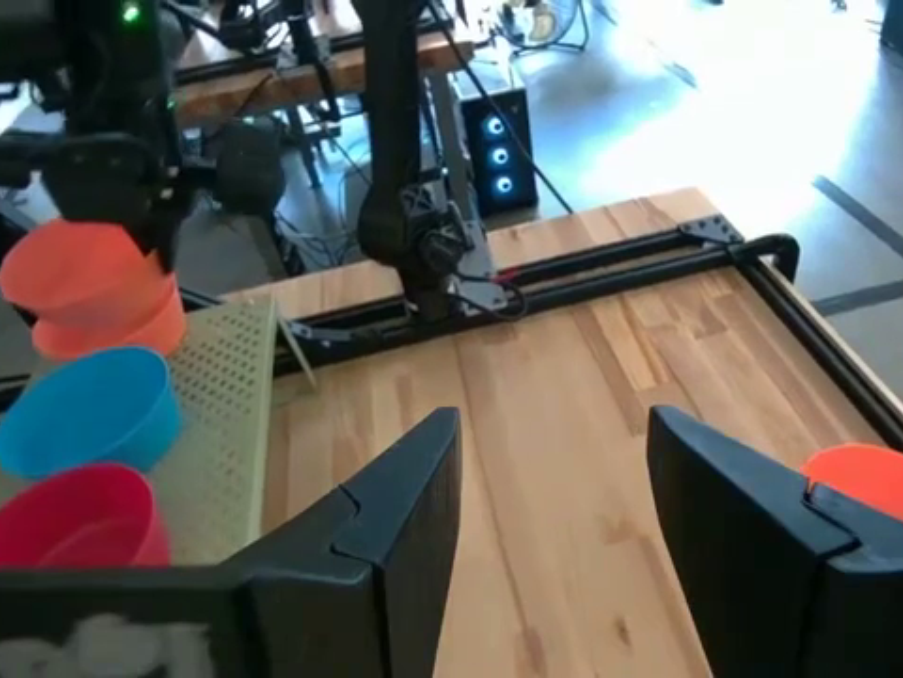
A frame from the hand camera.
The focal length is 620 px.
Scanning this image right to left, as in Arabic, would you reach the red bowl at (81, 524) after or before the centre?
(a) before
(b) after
(b) after
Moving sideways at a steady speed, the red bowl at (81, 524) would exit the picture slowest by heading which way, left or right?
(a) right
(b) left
(a) right
